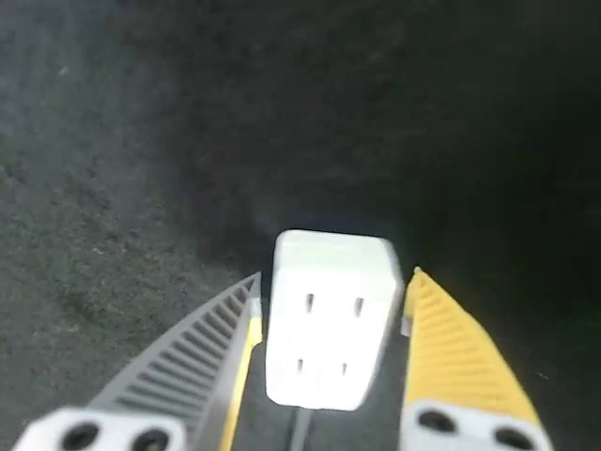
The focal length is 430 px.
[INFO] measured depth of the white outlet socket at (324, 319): 10.4 centimeters
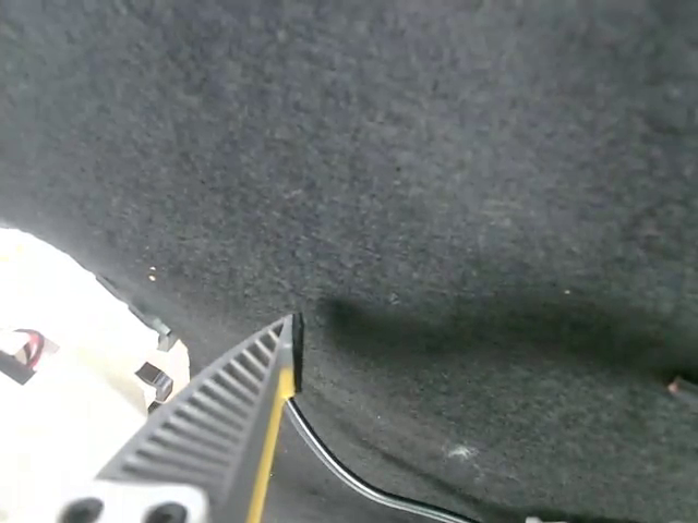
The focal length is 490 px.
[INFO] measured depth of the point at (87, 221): 16.5 centimeters
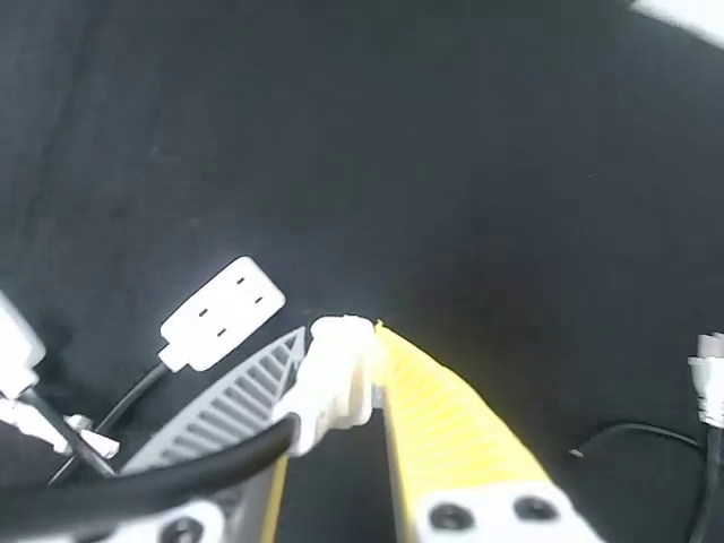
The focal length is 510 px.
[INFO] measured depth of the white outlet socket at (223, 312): 24.1 centimeters
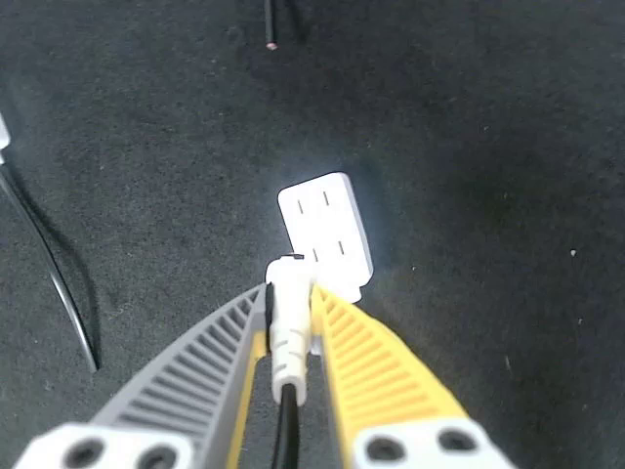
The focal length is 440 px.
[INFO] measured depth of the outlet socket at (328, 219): 19.6 centimeters
